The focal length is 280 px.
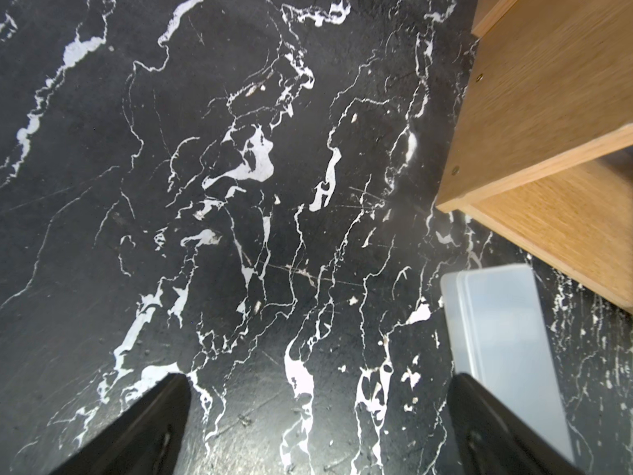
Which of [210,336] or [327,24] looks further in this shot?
[327,24]

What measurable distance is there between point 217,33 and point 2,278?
19.5 centimetres

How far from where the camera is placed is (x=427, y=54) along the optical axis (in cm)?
25.7

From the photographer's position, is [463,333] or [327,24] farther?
[327,24]

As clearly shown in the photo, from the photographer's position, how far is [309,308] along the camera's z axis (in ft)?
0.619

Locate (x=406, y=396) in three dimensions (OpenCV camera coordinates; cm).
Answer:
(6.4, 10.6, 19.7)

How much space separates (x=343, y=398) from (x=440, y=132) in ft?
0.722

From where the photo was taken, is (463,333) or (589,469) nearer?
(463,333)

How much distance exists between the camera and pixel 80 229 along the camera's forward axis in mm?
161

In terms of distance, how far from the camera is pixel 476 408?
79 mm

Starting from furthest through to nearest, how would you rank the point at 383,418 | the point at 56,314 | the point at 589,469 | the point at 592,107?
the point at 589,469
the point at 383,418
the point at 56,314
the point at 592,107

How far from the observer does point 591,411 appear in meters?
0.238

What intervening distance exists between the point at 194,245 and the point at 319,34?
189mm

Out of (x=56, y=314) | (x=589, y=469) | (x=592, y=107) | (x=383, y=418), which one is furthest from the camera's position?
(x=589, y=469)

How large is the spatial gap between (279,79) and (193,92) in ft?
0.207

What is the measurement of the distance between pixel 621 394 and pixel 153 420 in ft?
1.242

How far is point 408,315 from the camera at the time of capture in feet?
0.680

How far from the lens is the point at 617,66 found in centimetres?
12.8

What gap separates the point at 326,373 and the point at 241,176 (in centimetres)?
13.8

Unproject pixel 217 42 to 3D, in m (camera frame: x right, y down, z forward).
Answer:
(-0.073, -0.135, 0.202)

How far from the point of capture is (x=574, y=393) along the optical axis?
0.236 m

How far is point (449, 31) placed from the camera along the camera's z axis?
0.270 m

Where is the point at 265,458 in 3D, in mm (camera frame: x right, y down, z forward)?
(-31, 124, 167)
